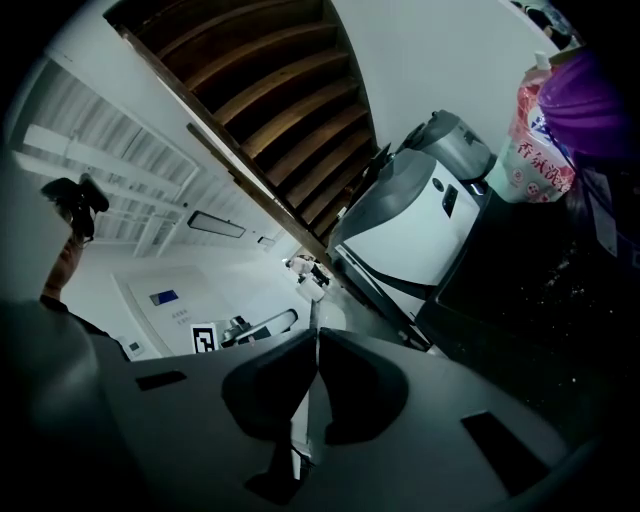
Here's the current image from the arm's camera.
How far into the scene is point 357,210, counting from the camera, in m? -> 0.484 meters
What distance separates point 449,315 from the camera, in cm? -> 17.9 centimeters
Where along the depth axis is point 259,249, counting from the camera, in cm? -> 464.5 centimeters
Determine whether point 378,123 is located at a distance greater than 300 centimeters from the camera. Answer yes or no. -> no
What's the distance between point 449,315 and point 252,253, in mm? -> 4316 millimeters
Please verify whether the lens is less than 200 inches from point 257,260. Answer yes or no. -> yes
